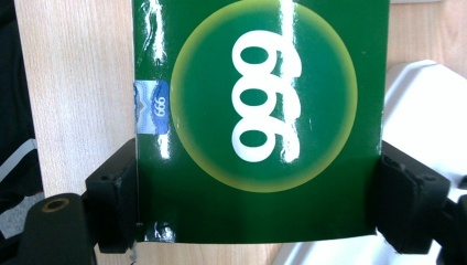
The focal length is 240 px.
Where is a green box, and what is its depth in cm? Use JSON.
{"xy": [260, 70], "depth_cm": 7.5}
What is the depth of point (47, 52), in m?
0.177
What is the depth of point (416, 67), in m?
0.183
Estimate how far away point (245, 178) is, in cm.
7.8
